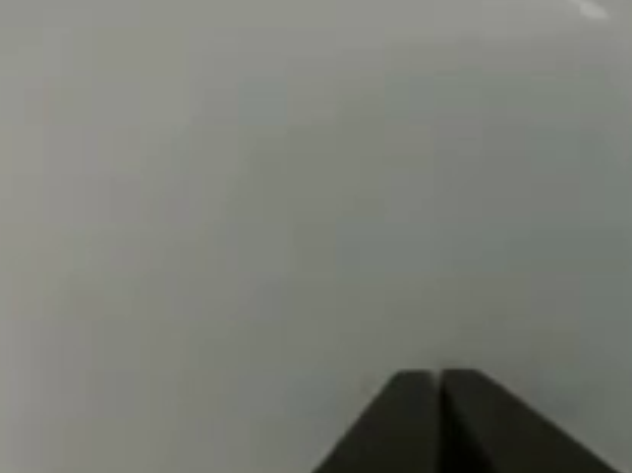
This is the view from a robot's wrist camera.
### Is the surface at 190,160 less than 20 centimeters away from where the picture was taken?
yes

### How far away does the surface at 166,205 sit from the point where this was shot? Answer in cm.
9.7

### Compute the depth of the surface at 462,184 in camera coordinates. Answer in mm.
93

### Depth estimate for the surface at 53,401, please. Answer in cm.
10.0

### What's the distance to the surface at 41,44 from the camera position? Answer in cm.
9.6

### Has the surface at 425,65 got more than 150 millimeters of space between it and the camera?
no

